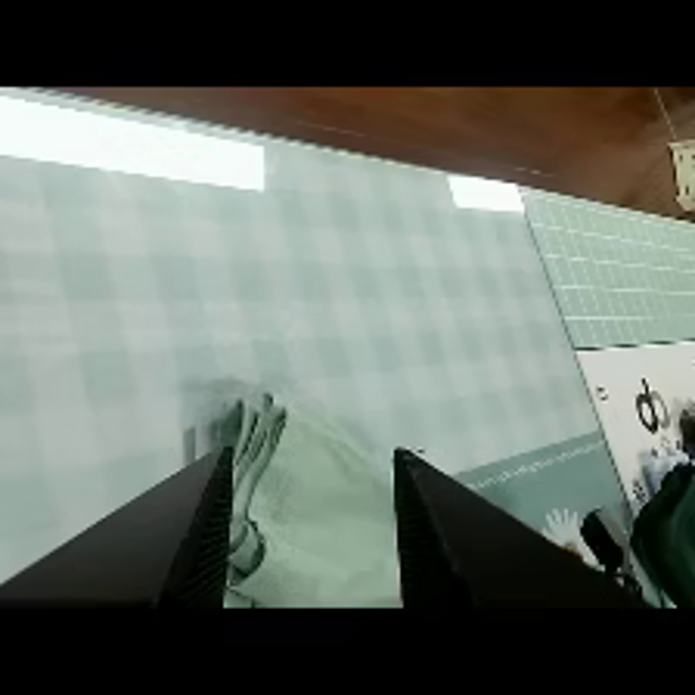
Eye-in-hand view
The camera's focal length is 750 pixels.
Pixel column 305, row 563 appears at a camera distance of 594 mm.
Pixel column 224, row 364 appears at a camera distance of 606 mm.
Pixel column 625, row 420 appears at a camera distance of 1064 mm.
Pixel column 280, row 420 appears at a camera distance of 624 mm.
